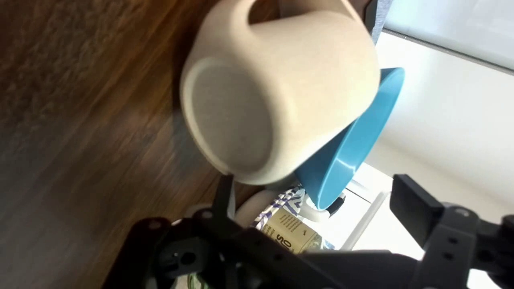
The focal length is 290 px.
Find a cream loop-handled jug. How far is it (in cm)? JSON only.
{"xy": [281, 75], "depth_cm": 12.7}
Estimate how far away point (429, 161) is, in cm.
141.7
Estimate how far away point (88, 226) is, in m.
0.171
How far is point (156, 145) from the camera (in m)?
0.181
